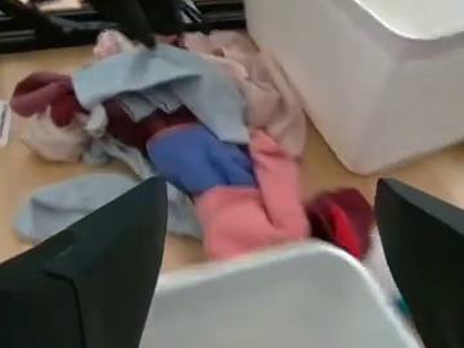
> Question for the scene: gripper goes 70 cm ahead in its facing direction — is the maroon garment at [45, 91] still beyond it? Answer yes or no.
no
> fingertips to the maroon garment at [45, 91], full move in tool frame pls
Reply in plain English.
Go 20.1 cm to the left, 5.5 cm down and 30.6 cm forward.
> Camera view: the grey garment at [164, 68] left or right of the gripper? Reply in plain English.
That's left.
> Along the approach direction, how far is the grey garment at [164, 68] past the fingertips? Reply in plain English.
About 31.5 cm.
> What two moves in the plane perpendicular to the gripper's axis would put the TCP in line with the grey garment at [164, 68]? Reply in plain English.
The in-plane displacement from the gripper axis to the grey garment at [164, 68] amounts to 8.3 cm to the left and 3.4 cm down.
